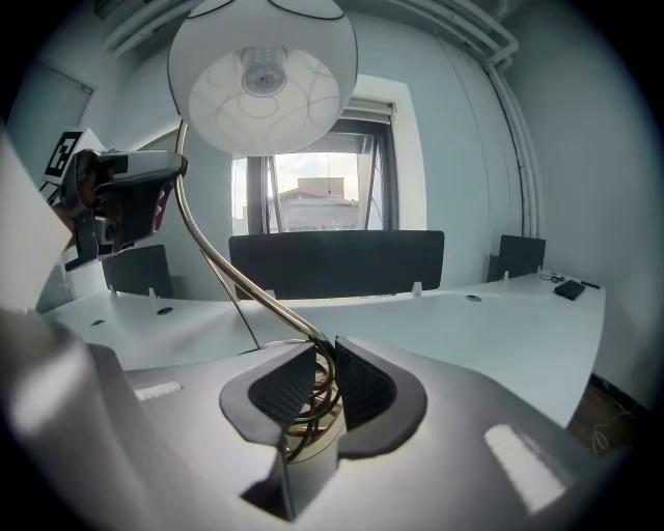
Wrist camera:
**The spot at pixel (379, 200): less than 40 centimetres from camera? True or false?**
false

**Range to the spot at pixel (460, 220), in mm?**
around 597 millimetres

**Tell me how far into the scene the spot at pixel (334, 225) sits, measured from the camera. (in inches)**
around 42.0 inches

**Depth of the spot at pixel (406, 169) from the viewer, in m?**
around 0.669 metres

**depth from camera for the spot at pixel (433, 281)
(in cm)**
around 55.2 centimetres

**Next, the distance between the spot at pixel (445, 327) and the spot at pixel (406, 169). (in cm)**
around 71.8 centimetres

